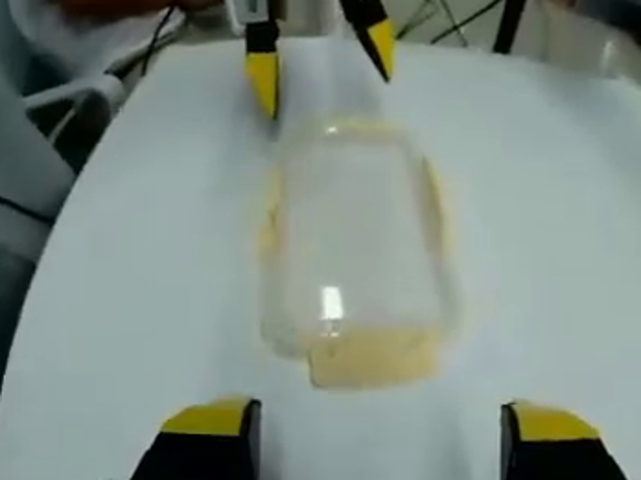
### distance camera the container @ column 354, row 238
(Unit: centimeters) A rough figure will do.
About 24 centimeters.

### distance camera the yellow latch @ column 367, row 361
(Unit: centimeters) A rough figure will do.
About 19 centimeters.

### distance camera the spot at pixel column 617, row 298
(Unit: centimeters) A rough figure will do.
About 20 centimeters.

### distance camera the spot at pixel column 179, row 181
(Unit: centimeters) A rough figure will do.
About 27 centimeters.

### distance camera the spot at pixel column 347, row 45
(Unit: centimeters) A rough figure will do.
About 41 centimeters.

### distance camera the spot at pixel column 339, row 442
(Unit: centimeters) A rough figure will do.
About 16 centimeters.

